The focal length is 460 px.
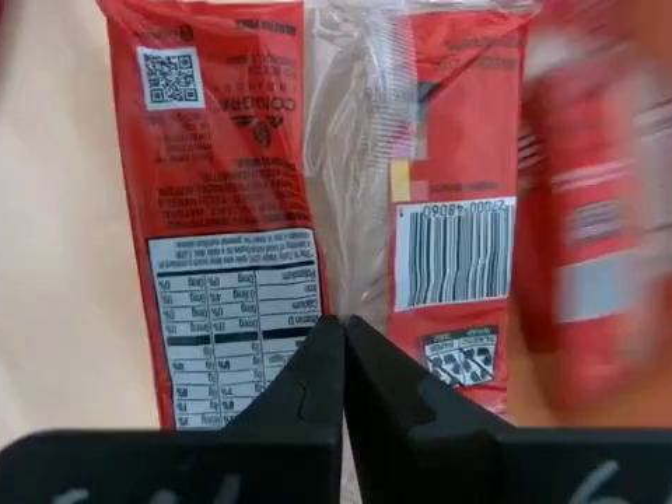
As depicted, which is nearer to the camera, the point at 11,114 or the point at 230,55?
the point at 230,55

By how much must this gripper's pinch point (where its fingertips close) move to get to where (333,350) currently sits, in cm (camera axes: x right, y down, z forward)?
(-0.3, -0.1, -2.5)

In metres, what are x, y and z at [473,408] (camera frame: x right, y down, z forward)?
(0.019, 0.022, 0.065)

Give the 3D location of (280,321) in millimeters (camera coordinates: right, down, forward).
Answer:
(-14, 17, 111)

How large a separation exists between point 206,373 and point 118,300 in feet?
0.379

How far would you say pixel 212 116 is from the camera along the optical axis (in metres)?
0.103

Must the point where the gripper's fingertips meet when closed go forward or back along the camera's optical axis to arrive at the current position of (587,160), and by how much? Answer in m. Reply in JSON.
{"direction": "forward", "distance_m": 0.103}

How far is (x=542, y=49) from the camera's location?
0.692 feet

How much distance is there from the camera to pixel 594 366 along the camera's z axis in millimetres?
229

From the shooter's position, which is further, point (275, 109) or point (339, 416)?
point (275, 109)

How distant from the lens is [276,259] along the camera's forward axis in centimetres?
11.0

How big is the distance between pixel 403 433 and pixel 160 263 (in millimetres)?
70

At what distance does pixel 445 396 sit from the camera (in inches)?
2.68

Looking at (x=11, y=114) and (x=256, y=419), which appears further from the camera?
(x=11, y=114)

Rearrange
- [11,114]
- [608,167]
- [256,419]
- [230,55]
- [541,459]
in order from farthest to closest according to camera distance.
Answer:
1. [608,167]
2. [11,114]
3. [230,55]
4. [256,419]
5. [541,459]

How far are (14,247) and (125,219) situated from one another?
4.7 centimetres

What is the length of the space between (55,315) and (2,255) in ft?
0.111

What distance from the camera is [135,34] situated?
97 mm

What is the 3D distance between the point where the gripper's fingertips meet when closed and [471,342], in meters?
0.041

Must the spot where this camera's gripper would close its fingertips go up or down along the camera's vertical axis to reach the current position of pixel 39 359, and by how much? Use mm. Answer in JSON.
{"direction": "down", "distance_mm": 28}

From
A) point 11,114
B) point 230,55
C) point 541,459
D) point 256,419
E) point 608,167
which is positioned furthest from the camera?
point 608,167

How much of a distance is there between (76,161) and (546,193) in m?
0.213

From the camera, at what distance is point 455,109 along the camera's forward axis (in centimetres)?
12.0

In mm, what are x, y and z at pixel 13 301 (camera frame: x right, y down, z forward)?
(-140, 22, 186)

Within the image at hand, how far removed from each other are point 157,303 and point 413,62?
0.285 feet

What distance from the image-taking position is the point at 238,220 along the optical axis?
0.107m

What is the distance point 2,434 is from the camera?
0.185m
